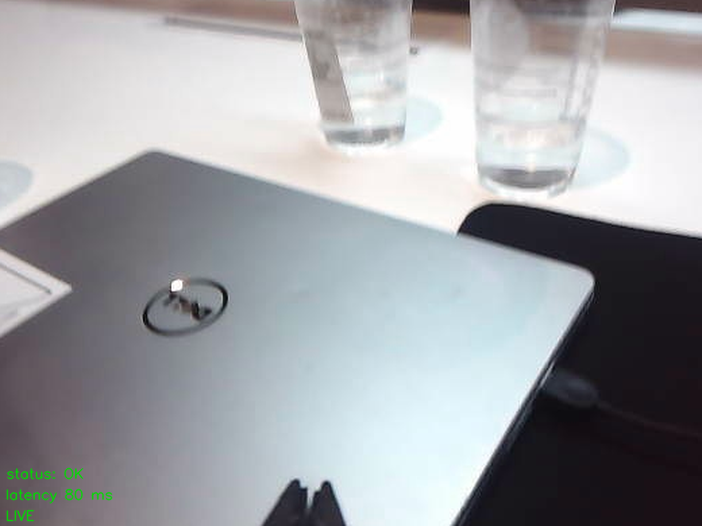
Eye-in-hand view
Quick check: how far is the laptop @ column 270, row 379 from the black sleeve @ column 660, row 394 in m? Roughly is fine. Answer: 0.16 m
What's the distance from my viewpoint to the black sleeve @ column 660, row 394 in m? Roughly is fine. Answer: 0.25 m
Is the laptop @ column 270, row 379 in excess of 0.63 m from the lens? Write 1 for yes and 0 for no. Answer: 0
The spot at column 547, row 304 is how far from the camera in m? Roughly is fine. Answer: 0.27 m
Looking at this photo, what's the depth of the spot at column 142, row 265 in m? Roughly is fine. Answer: 0.33 m
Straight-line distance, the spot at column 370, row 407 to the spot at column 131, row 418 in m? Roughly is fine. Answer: 0.09 m
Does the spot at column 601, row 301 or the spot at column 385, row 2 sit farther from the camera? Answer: the spot at column 385, row 2
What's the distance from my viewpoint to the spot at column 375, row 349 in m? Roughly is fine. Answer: 0.26 m
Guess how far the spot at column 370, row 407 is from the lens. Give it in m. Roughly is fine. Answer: 0.24 m
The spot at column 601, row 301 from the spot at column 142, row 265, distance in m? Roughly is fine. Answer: 0.23 m
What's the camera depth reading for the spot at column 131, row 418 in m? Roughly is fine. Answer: 0.25 m
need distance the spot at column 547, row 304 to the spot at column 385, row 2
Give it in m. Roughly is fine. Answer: 0.23 m
